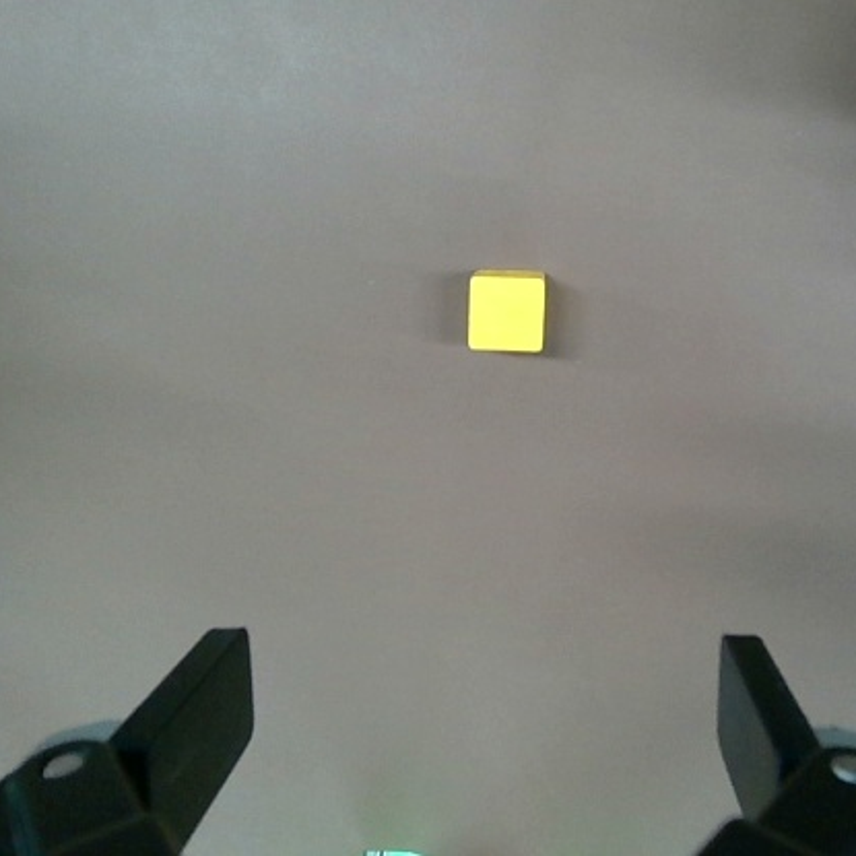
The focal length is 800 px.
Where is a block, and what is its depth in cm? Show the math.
Position in the image: (506, 312)
Edges: (508, 271), (508, 353)
Apparent span = 353 − 271 = 82 px
Physical span ≈ 5.5 cm
Depth = focal length × physical span / apparent span = 800 × 5.5 / 82 = 53.7 cm
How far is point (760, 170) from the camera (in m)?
0.552
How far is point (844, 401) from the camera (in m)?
0.585
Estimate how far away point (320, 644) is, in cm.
64.3
